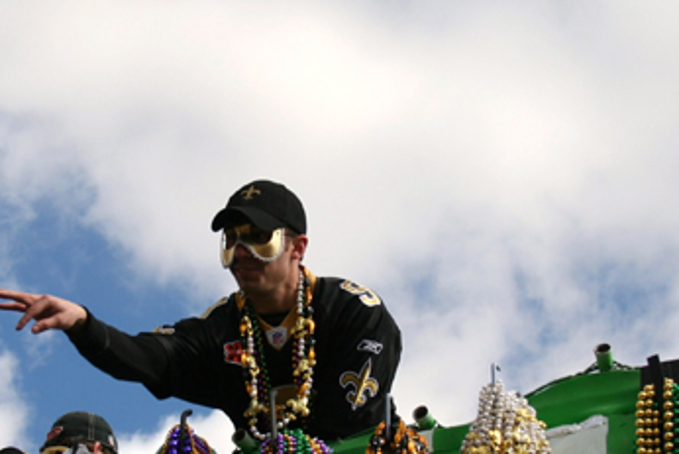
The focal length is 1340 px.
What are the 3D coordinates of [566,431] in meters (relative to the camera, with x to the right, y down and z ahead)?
(0.63, 0.57, 3.69)

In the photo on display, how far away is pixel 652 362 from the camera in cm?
358

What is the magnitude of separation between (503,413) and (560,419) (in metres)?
0.25

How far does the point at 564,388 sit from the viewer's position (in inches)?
150

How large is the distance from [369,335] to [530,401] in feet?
2.80

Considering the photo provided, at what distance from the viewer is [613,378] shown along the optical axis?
12.2ft

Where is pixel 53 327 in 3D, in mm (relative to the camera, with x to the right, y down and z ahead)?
(-901, 317, 4210)

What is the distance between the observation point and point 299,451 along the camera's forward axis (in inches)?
152

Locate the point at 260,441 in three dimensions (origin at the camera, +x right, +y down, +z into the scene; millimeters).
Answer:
(-248, 667, 4142)

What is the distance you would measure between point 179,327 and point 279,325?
0.37 meters

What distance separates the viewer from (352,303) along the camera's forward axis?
4.61m

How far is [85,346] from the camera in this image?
431cm

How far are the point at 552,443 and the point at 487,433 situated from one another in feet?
0.86

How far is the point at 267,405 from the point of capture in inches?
173

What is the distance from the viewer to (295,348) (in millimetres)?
4476

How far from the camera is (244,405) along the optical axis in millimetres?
4574
